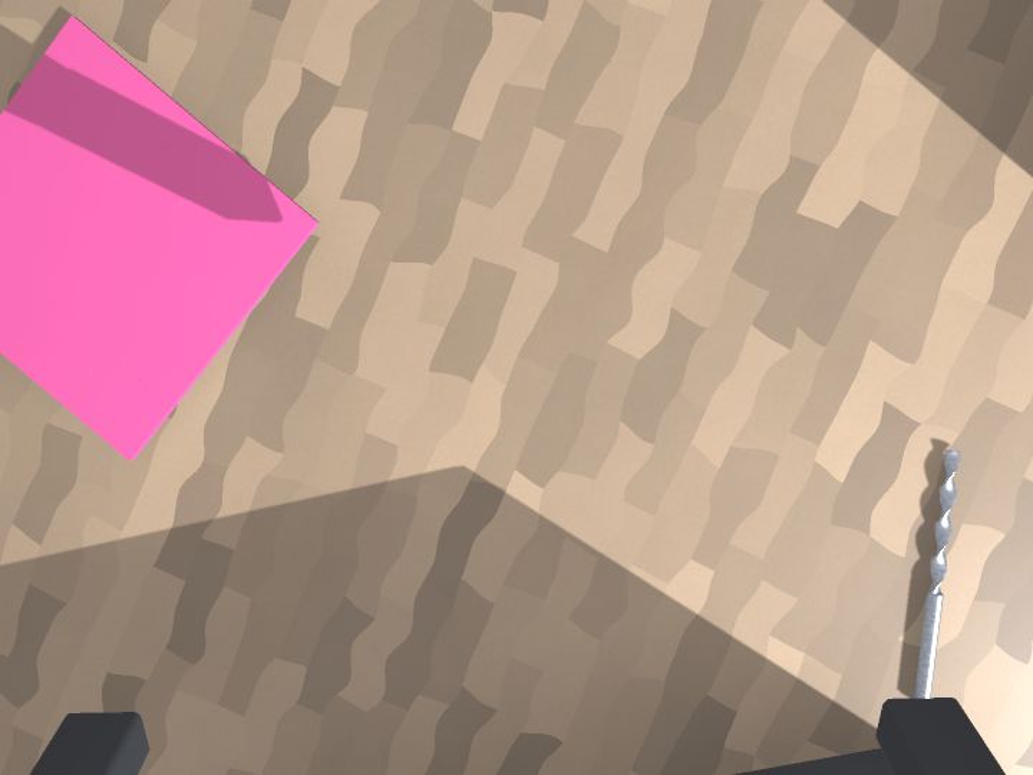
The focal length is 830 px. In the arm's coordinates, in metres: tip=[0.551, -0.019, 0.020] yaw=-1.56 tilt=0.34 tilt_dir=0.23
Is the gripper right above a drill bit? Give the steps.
Drill bit: at (937, 580)
Spot straight below the gripper: (538, 559)
Gap right in the image ~ 0.083 m
Gap up in the image ~ -0.003 m
Image right, in the arm's axes = (cos(yaw), sin(yaw)) = (cos(-1.56), sin(-1.56)) = (0.011, -1.000)
Image up, in the arm's axes = (-sin(yaw), cos(yaw)) = (1.000, 0.011)
Move = gap right * image right + gap up * image up = 0.083 * (0.011, -1.000) + (-0.003) * (1.000, 0.011) = (-0.002, -0.083) m
New position = tip + move = (0.551, -0.019) + (-0.002, -0.083) = (0.549, -0.102) m
Length of the move = sqrt((-0.002)**2 + (-0.083)**2) = 0.083 m
Lined up (within 0.02 m)? 0.083 >= 0.02, so no
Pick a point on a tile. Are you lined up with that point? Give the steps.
Tile: at (125, 238)
Spot straight below the gripper: (538, 559)
Gap right in the image ~ -0.087 m
Gap up in the image ~ 0.071 m
Image right, in the arm's axes = (cos(yaw), sin(yaw)) = (cos(-1.56), sin(-1.56)) = (0.011, -1.000)
Image up, in the arm's axes = (-sin(yaw), cos(yaw)) = (1.000, 0.011)
Move = gap right * image right + gap up * image up = -0.087 * (0.011, -1.000) + 0.071 * (1.000, 0.011) = (0.070, 0.088) m
New position = tip + move = (0.551, -0.019) + (0.070, 0.088) = (0.621, 0.069) m
Length of the move = sqrt(0.070**2 + 0.088**2) = 0.112 m
Lined up (within 0.02 m)? 0.112 >= 0.02, so no
